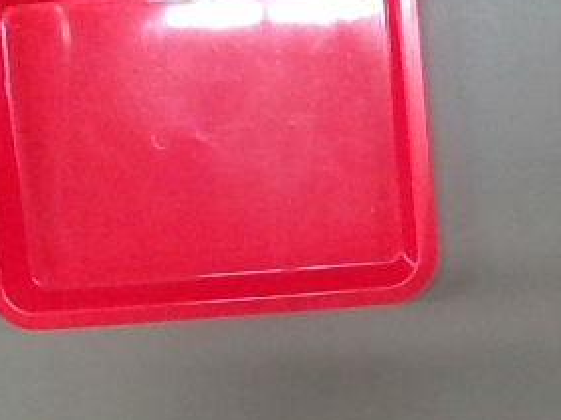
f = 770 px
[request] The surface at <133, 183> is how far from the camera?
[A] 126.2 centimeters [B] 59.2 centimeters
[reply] [B] 59.2 centimeters
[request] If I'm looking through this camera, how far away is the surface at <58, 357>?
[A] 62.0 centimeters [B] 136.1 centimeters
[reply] [A] 62.0 centimeters
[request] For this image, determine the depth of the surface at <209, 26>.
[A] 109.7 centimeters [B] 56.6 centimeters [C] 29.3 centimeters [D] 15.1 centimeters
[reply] [B] 56.6 centimeters
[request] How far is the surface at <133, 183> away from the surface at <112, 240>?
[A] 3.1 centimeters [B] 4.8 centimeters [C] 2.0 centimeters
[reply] [B] 4.8 centimeters
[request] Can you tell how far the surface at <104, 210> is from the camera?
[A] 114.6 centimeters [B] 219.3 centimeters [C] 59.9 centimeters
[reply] [C] 59.9 centimeters
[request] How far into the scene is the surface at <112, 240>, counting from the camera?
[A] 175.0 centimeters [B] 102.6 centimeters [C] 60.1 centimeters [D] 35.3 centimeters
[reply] [C] 60.1 centimeters
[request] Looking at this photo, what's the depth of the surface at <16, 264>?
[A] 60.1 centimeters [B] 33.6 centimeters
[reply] [A] 60.1 centimeters
